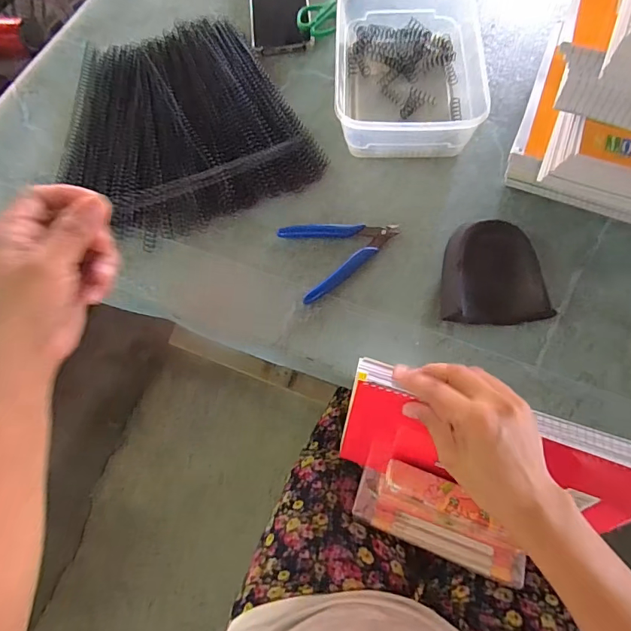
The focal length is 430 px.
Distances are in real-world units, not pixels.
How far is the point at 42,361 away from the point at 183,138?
0.309 m

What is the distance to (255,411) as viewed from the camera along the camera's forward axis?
4.099 ft

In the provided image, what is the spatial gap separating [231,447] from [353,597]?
0.848 m

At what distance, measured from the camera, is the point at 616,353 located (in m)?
0.379

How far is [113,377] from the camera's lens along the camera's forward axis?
1349 millimetres

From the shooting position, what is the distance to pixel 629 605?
26.5 cm

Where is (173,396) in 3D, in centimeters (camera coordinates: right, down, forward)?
(-40.4, 22.6, 128.4)

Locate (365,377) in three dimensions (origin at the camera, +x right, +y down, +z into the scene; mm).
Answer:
(41, 47, 343)

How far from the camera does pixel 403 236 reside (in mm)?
438

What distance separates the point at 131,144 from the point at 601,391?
0.555m

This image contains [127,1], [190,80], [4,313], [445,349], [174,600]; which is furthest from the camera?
[174,600]

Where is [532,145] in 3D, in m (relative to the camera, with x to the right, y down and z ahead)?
(0.211, -0.166, 0.393)

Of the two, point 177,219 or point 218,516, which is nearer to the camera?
point 177,219

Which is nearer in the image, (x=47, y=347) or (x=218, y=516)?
(x=47, y=347)

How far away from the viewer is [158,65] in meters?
0.524

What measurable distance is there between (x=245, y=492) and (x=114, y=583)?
1.234ft

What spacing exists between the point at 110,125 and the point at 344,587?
22.76 inches

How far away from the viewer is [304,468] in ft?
1.776

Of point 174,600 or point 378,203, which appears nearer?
point 378,203

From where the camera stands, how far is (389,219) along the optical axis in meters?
0.448

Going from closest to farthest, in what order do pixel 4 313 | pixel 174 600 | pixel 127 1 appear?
pixel 4 313 < pixel 127 1 < pixel 174 600

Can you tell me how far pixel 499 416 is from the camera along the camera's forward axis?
279mm

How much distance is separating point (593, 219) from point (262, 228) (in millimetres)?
347
